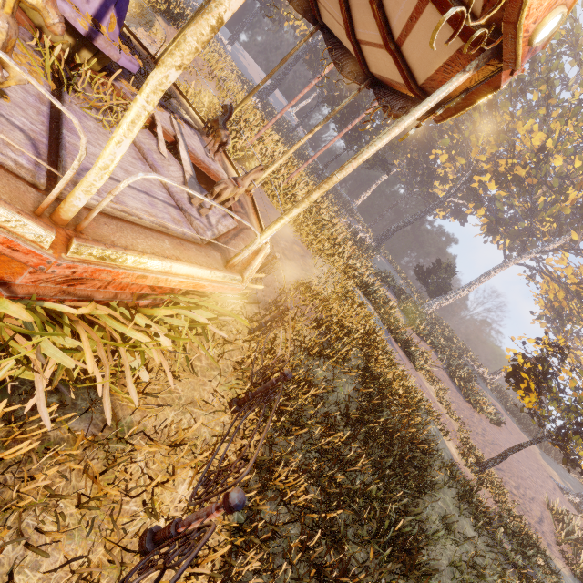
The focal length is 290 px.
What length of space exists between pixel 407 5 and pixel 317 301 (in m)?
6.45

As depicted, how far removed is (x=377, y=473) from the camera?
557 centimetres

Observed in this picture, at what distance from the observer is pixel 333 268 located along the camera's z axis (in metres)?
11.2

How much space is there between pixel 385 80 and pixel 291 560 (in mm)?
7561

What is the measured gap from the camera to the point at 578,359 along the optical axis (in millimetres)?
34469

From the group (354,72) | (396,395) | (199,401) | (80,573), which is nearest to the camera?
(80,573)

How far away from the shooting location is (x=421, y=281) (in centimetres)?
3562

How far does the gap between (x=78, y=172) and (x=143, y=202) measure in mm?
645

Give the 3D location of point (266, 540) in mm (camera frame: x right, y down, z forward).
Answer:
(-308, 3062, 3582)

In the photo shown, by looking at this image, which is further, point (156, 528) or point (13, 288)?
point (156, 528)

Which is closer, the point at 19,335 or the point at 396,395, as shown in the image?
the point at 19,335

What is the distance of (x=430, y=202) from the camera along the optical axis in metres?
54.1

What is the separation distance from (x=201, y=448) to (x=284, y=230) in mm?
7759

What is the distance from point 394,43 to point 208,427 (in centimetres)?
594

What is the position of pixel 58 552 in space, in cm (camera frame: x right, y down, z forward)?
(-187, 209, 234)

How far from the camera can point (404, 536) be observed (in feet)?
15.0

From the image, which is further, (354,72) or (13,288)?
(354,72)

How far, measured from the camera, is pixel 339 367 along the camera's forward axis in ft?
24.1

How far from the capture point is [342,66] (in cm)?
627

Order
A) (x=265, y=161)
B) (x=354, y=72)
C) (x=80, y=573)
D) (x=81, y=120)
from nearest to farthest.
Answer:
(x=80, y=573), (x=81, y=120), (x=354, y=72), (x=265, y=161)

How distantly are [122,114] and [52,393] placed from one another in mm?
3551

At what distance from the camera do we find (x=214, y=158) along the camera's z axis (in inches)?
248

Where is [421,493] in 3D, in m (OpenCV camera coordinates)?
(2.71, 4.21, 6.08)
